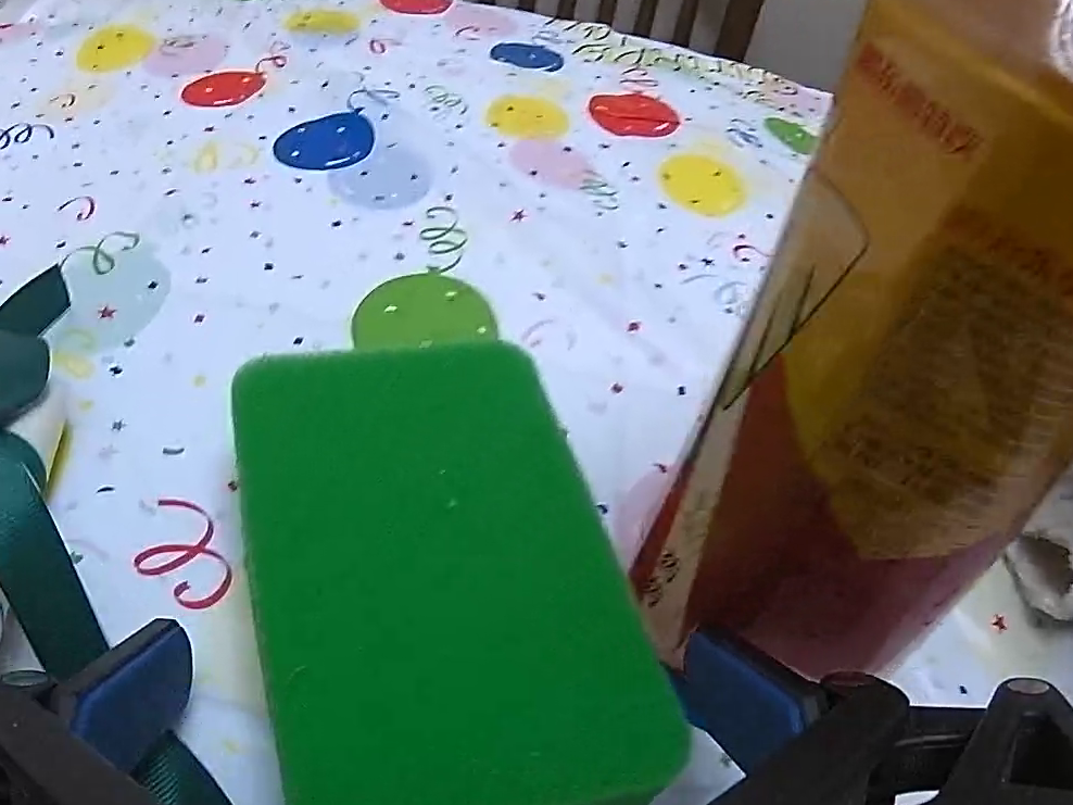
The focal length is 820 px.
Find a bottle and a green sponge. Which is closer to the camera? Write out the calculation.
Bottle: at (1015, 192), depth ~ 7.4 cm
Green sponge: at (466, 688), depth ~ 12.7 cm
Compare the depths: 7.4 < 12.7
Answer: bottle
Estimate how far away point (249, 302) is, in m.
0.231
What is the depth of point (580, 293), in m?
0.249
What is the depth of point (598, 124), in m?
0.334
